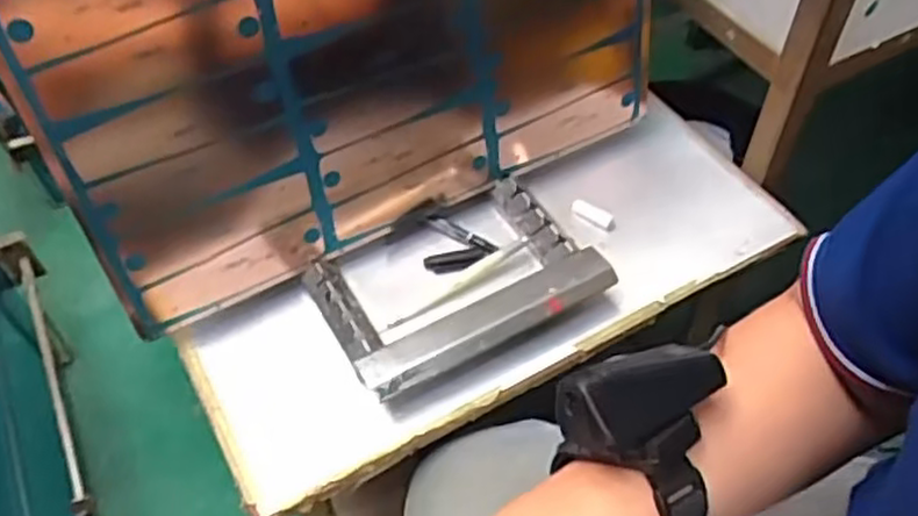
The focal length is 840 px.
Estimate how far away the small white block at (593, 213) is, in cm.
68.3
